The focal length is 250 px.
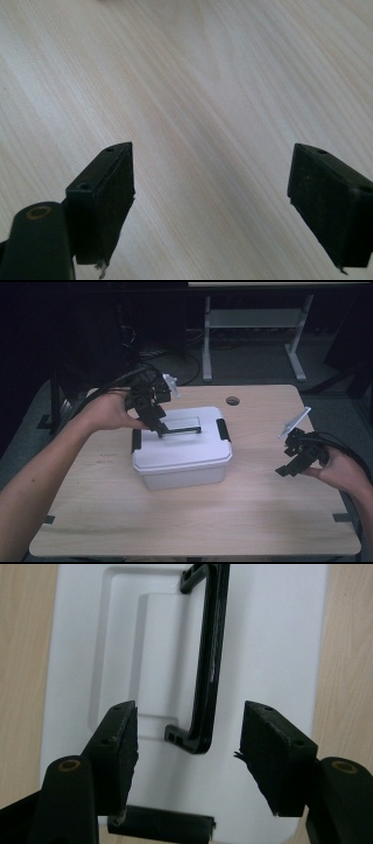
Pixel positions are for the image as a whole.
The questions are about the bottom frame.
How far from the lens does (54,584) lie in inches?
12.08

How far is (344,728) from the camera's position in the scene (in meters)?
0.301

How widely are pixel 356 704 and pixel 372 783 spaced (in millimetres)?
279

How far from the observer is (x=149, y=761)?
0.534ft

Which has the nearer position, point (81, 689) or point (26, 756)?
point (81, 689)

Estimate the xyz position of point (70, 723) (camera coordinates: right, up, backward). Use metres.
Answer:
(-0.080, -0.013, -0.169)

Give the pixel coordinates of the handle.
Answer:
(209,663)

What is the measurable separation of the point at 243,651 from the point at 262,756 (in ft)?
0.303

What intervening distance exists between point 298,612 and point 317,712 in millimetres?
172

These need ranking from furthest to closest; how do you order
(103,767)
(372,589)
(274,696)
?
(372,589), (274,696), (103,767)

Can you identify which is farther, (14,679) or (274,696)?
(14,679)

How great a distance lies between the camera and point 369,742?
0.987ft

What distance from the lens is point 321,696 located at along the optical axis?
0.990 feet

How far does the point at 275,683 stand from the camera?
165 mm

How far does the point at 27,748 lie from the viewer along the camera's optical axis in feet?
1.021

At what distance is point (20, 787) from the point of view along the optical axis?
0.312 meters

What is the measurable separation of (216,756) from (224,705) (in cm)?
3.2

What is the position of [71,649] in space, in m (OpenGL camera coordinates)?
(-0.080, 0.038, -0.170)
